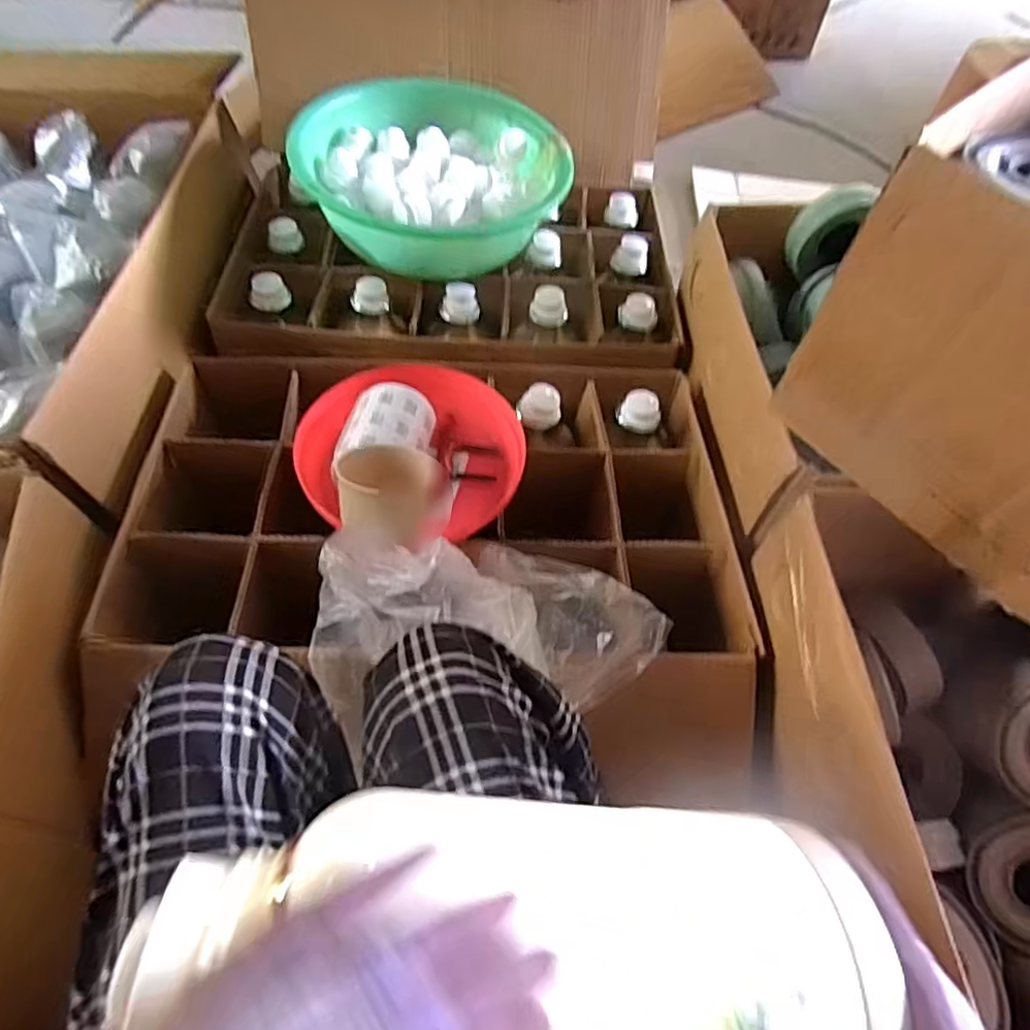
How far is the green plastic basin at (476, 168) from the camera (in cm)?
93.2
